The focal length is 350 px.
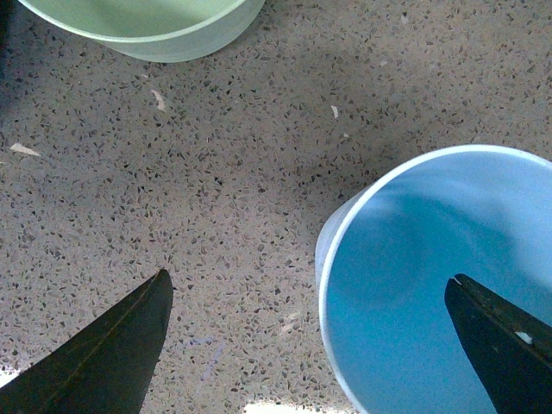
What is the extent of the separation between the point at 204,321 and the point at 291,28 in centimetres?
14.9

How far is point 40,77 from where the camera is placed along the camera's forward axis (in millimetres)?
164

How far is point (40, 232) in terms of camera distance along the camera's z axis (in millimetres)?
163

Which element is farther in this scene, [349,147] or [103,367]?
[349,147]

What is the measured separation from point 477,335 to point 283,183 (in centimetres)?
10.4

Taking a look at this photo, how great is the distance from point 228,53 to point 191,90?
26mm

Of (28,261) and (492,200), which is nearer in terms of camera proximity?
(492,200)

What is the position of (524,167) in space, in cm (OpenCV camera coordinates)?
(6.2, -1.1, 8.5)

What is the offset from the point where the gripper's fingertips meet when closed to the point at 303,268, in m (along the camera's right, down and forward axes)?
(0.004, 0.006, 0.065)

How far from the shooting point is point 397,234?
0.542 ft

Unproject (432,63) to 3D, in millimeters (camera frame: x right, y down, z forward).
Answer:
(78, -74, 171)

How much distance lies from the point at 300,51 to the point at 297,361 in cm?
15.1

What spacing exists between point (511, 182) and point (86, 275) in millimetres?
175

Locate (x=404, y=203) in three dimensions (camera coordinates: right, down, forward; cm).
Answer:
(6.0, -0.4, 16.0)

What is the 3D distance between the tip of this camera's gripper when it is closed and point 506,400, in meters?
0.055

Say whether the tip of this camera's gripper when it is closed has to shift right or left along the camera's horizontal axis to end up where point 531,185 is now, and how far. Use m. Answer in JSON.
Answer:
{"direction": "right", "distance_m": 0.059}

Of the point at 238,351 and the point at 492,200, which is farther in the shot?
the point at 238,351

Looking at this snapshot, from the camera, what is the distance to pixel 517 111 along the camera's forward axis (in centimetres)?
17.1

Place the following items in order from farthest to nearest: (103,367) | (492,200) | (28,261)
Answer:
(28,261), (492,200), (103,367)

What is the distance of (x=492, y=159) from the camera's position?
8.5 cm

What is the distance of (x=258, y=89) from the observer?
16.7cm

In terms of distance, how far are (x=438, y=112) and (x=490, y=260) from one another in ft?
0.271

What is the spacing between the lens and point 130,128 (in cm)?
16.5

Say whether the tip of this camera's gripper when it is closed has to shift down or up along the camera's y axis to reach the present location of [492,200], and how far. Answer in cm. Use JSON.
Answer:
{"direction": "up", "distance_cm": 2.5}

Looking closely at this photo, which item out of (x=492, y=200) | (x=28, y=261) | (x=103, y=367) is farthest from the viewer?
(x=28, y=261)

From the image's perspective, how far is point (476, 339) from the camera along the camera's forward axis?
87 mm

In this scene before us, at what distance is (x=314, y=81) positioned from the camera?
16.8 centimetres
